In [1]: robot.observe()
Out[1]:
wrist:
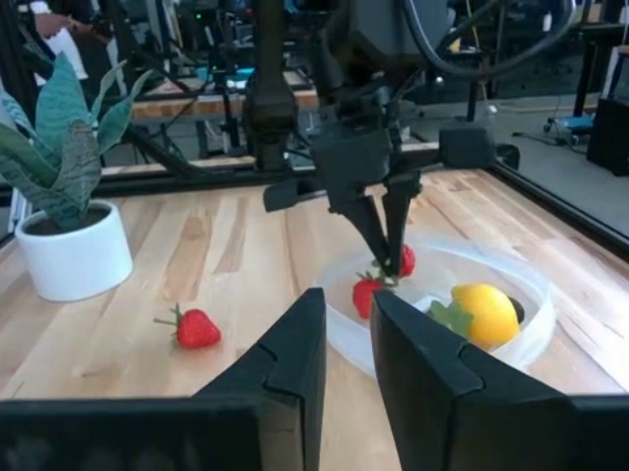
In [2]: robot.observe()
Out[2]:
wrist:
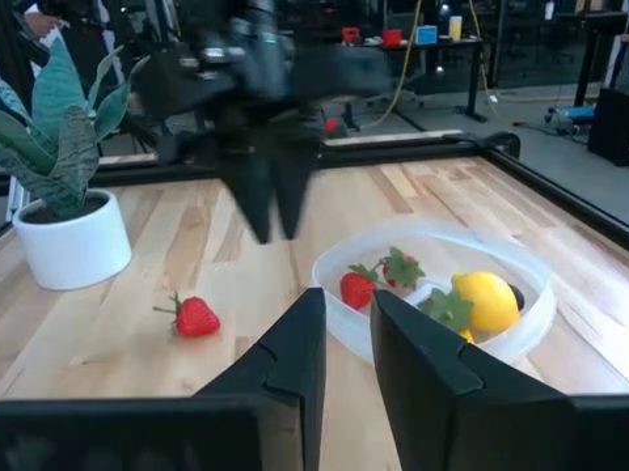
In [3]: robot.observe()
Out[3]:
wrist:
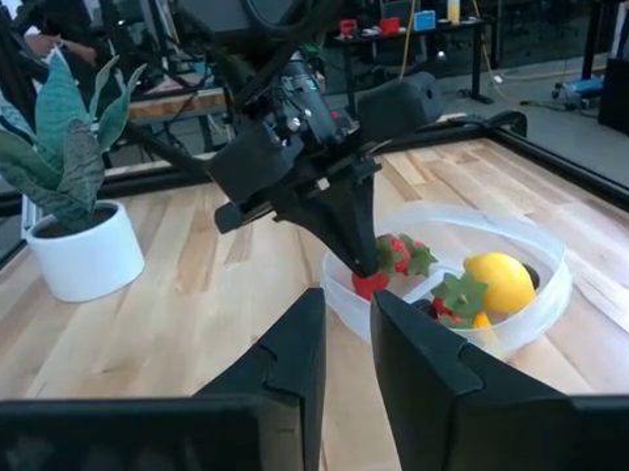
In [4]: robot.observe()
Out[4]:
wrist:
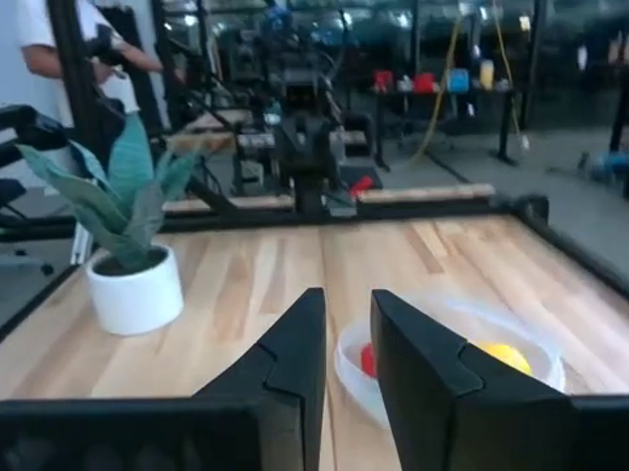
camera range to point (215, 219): 774 millimeters
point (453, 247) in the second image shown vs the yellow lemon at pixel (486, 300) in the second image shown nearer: the yellow lemon at pixel (486, 300) in the second image shown
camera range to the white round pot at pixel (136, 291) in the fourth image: 466 millimeters
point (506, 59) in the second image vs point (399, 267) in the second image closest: point (399, 267) in the second image
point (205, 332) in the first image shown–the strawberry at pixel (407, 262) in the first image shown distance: 181 millimeters
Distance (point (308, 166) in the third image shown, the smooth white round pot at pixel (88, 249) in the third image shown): 263 millimeters
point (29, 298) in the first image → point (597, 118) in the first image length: 3629 millimeters
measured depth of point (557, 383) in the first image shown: 303 millimeters
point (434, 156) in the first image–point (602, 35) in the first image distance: 4083 millimeters
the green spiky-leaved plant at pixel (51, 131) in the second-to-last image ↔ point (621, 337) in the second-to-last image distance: 541 millimeters
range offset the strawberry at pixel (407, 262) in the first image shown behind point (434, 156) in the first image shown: 49 millimeters
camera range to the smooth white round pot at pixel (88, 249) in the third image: 420 millimeters
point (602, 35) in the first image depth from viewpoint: 3370 millimeters
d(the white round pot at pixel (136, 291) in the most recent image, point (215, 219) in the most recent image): 321 millimeters
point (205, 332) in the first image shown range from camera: 351 millimeters
